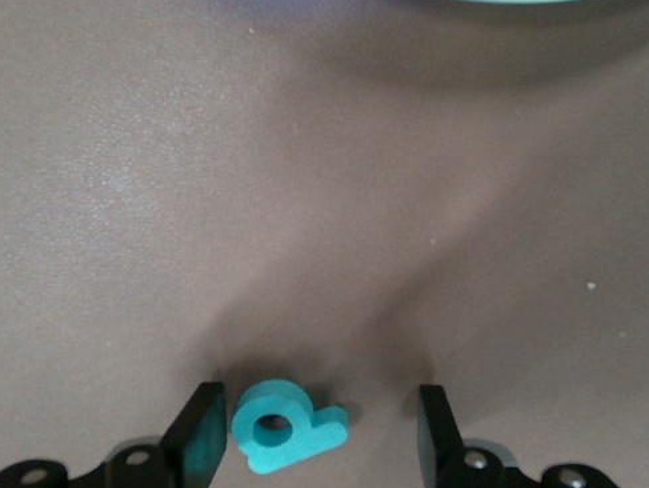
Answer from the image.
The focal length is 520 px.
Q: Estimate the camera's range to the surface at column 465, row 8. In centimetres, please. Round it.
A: The camera is 13 cm from the surface at column 465, row 8.
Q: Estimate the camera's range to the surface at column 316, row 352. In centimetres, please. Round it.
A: The camera is 16 cm from the surface at column 316, row 352.
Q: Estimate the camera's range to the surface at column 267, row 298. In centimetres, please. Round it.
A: The camera is 15 cm from the surface at column 267, row 298.
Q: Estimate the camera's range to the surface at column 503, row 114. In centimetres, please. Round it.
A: The camera is 13 cm from the surface at column 503, row 114.
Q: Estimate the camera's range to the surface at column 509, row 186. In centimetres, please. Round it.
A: The camera is 14 cm from the surface at column 509, row 186.
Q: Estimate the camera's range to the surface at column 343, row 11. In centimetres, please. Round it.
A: The camera is 13 cm from the surface at column 343, row 11.
